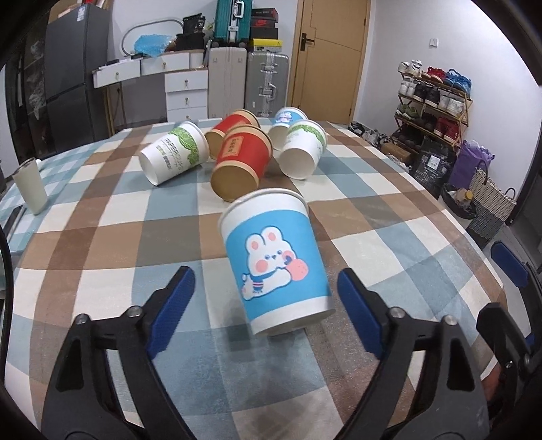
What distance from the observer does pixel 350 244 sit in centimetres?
20.7

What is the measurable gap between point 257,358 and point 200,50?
6.012ft

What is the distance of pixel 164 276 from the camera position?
158 mm

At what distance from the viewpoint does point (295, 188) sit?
279 mm

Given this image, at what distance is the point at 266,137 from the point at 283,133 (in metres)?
0.091

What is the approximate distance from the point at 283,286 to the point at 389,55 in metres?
2.739

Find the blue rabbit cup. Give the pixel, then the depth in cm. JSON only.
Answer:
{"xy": [273, 260], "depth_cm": 11.3}

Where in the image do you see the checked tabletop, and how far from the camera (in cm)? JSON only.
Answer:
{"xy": [102, 237], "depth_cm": 17.7}

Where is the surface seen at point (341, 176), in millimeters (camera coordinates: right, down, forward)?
(125, -61, 324)

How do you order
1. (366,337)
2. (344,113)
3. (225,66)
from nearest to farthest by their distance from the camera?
(366,337), (225,66), (344,113)

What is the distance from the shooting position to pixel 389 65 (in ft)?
5.306

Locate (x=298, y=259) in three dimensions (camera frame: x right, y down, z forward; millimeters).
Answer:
(18, 26, 114)

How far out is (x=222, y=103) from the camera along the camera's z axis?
1503 mm

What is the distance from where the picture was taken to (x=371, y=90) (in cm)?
200.1

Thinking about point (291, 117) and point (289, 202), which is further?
point (291, 117)

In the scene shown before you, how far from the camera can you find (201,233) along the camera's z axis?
0.660 feet

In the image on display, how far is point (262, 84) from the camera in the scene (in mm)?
1466

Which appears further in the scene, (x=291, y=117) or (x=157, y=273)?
(x=291, y=117)

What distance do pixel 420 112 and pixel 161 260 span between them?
2.056 meters
